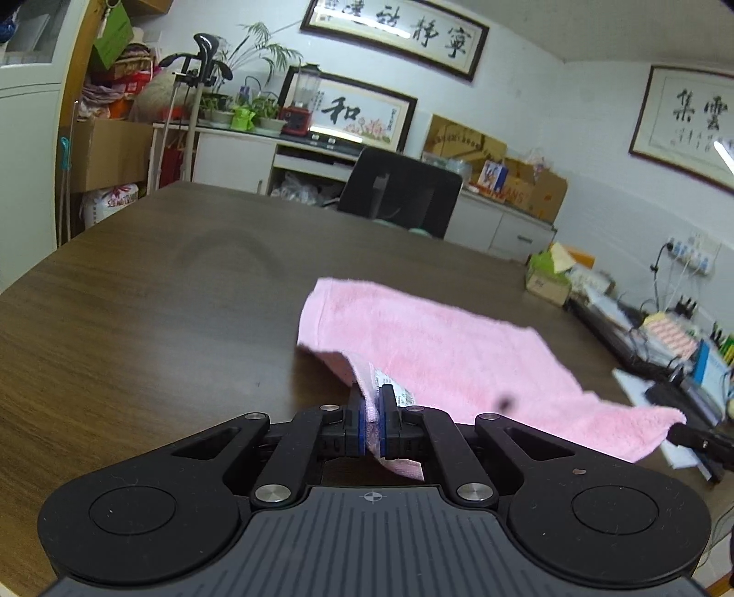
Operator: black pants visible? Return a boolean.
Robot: false
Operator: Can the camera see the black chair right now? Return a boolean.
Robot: true
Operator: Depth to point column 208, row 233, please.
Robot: roughly 44.9 centimeters
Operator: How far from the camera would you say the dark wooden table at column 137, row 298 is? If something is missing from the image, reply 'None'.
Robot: roughly 27.7 centimeters
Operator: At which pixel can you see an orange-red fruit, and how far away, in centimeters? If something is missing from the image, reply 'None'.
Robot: None
